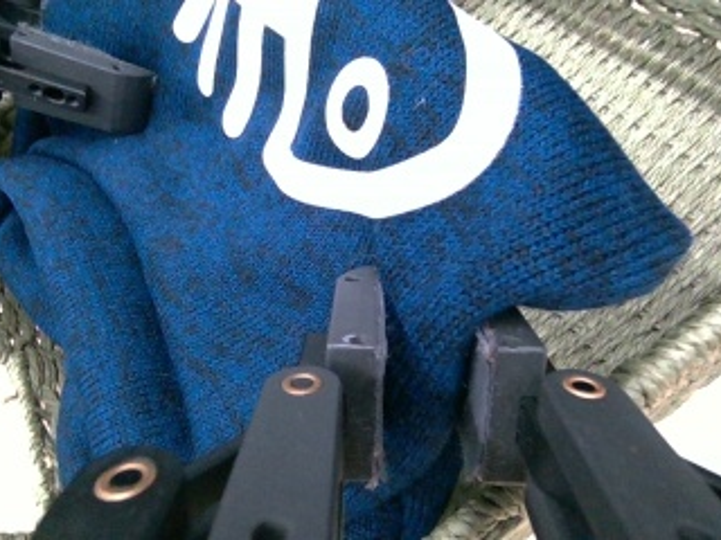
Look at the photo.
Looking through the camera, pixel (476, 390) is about 3 inches away.
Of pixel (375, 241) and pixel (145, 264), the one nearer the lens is pixel (375, 241).
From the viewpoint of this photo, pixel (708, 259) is 8 inches away.
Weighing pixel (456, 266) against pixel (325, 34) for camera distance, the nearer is pixel (456, 266).
